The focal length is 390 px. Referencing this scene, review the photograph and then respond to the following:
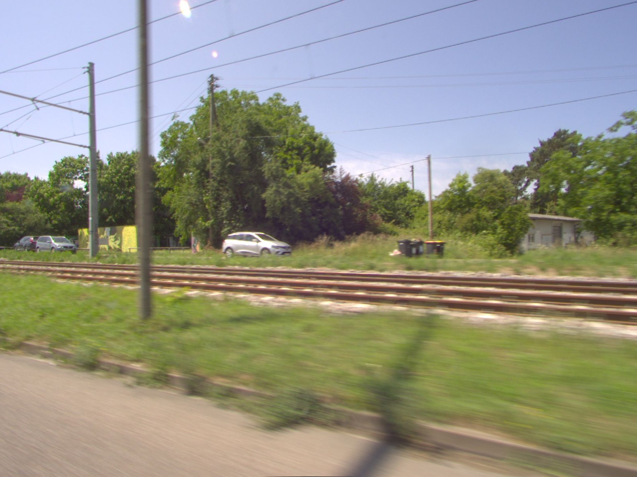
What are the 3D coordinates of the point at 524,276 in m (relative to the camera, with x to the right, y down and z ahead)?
(5.52, 0.99, 10.62)

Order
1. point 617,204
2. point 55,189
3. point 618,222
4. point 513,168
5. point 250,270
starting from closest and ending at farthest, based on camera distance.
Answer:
point 250,270
point 618,222
point 617,204
point 55,189
point 513,168

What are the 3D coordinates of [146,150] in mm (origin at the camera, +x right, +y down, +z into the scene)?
(-2505, -1225, 5644)

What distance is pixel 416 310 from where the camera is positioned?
6.05m

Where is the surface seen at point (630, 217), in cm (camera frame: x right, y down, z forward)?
(1759, -116, 2258)

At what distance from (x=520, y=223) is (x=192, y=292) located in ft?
98.2

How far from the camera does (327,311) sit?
5.70m

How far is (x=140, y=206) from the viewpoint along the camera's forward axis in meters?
5.65

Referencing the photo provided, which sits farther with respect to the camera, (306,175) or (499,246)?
(499,246)

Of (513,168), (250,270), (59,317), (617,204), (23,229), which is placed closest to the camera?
(59,317)

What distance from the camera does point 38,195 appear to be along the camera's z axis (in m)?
55.1

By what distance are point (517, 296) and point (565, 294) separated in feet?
4.00

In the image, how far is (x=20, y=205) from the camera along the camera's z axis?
52249mm

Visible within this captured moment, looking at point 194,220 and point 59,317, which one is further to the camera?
point 194,220

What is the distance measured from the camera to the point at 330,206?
2904cm

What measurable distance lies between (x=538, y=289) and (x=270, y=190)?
17886 mm

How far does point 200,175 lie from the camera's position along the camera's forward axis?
26.8 m

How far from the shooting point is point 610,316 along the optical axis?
16.9ft

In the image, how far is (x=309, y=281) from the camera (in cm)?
1079

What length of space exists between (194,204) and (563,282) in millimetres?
23855

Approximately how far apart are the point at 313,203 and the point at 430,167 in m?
8.64

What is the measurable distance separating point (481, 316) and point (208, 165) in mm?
22774

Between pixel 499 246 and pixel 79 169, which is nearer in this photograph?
pixel 499 246
